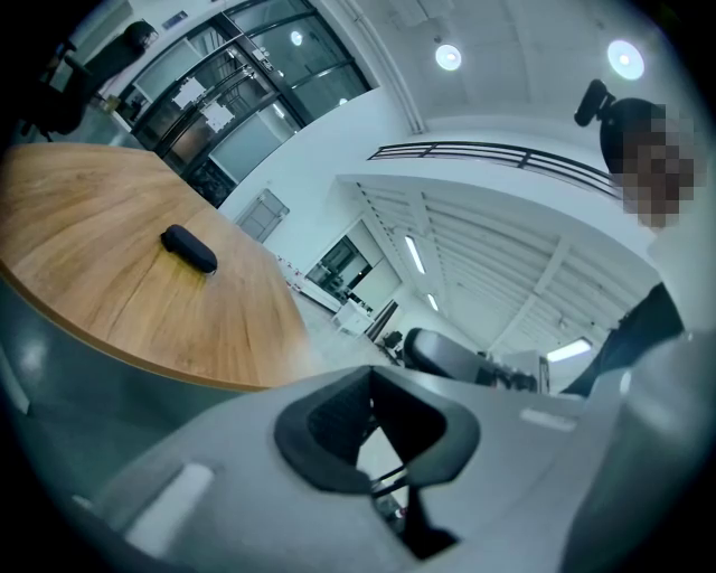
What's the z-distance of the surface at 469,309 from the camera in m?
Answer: 3.42
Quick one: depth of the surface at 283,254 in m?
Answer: 3.24
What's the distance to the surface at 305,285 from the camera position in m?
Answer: 3.78
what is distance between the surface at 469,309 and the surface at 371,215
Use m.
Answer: 3.12
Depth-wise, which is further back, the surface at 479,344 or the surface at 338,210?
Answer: surface at 479,344
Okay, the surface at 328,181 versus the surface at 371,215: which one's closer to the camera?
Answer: surface at 328,181
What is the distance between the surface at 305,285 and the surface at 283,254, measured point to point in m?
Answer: 0.90
